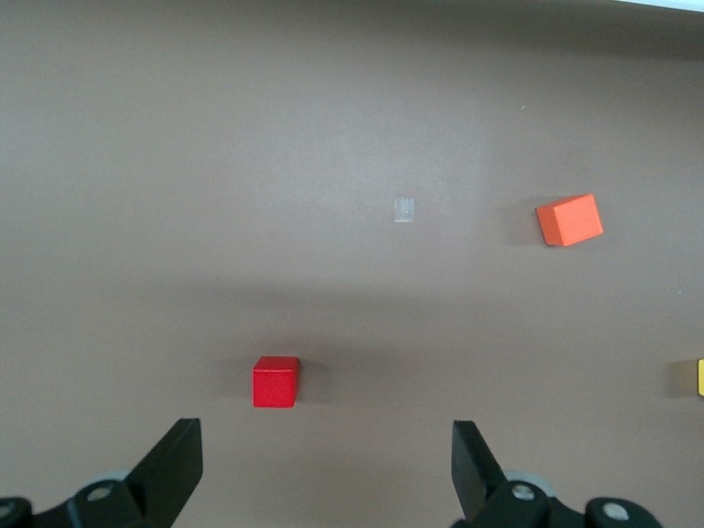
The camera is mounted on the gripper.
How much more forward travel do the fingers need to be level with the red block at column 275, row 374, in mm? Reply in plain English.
The forward distance from the fingertips along the tool axis to the red block at column 275, row 374 is 330 millimeters.
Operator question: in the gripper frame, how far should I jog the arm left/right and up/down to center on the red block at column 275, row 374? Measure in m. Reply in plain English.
To center the red block at column 275, row 374 on the tool axis, the gripper moves 0.084 meters to the left and 0.091 meters down.
